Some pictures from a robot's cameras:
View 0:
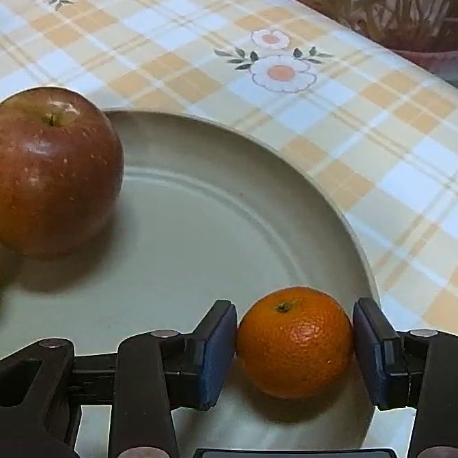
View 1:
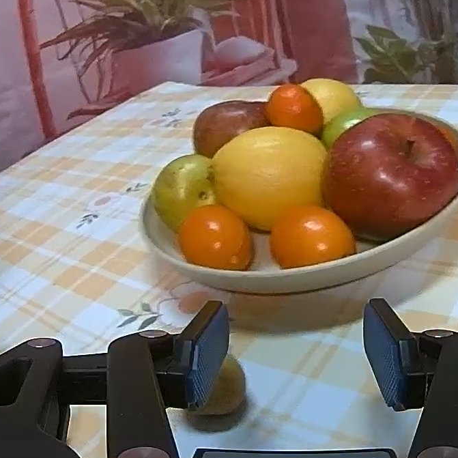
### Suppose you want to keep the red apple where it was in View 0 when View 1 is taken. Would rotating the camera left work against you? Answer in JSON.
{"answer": "yes"}

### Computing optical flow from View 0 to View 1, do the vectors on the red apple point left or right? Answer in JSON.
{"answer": "right"}

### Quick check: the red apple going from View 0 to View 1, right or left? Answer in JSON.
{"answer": "right"}

